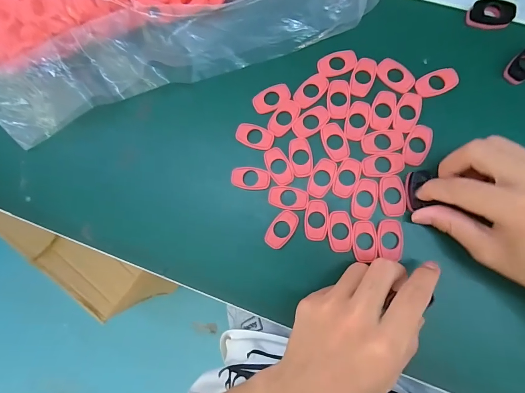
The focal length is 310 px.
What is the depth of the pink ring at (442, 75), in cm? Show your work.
Endpoints: (415, 90), (458, 75)
Actual size ≈ 3.7 cm
Apparent size = sqrt((458 - 415)^2 + (90 - 75)^2) = 46 px
Distance = focal length * actual size / apparent size = 310 * 3.7 / 46 = 24.9 cm
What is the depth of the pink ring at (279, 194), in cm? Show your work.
Endpoints: (268, 194), (308, 201)
Actual size ≈ 3.3 cm
Apparent size = sqrt((308 - 268)^2 + (201 - 194)^2) = 41 px
Distance = focal length * actual size / apparent size = 310 * 3.3 / 41 = 25.0 cm
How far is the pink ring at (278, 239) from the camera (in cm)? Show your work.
Endpoints: (294, 212), (268, 246)
Actual size ≈ 3.4 cm
Apparent size = sqrt((294 - 268)^2 + (246 - 212)^2) = 43 px
Distance = focal length * actual size / apparent size = 310 * 3.4 / 43 = 24.5 cm
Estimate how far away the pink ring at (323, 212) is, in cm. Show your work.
Endpoints: (317, 200), (315, 241)
Actual size ≈ 3.3 cm
Apparent size = sqrt((317 - 315)^2 + (241 - 200)^2) = 41 px
Distance = focal length * actual size / apparent size = 310 * 3.3 / 41 = 25.0 cm
